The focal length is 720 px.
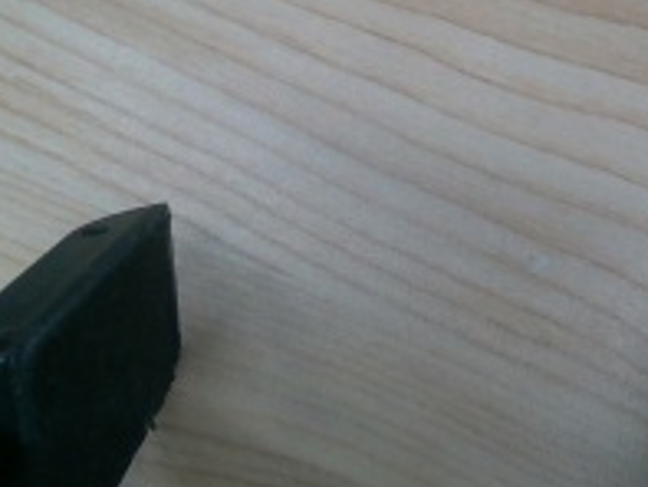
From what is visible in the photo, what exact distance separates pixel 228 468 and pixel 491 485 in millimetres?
36

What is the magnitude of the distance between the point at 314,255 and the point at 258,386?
22mm

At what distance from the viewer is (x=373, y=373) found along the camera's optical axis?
10.3cm

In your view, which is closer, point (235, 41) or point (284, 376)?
point (284, 376)

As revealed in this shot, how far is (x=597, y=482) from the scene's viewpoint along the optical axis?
9.4 cm

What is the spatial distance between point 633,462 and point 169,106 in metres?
0.092

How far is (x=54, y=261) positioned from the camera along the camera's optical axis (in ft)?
0.257

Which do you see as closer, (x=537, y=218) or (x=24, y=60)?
(x=537, y=218)

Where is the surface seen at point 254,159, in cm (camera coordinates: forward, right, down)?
(12.0, -1.1, -1.4)

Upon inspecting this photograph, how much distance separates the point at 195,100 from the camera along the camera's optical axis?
0.126 meters

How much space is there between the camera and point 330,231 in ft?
0.371

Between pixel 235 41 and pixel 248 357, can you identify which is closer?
pixel 248 357

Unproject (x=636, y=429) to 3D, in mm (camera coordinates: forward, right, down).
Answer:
(96, 43, 26)

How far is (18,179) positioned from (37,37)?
3.0cm

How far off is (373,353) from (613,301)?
0.037 metres

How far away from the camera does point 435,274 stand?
0.108 meters

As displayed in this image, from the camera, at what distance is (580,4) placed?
12.8 centimetres

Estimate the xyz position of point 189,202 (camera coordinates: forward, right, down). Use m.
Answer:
(0.118, -0.021, -0.007)

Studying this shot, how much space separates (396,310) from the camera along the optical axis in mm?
107

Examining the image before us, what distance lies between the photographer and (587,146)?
115 mm

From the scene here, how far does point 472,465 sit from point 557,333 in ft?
0.075
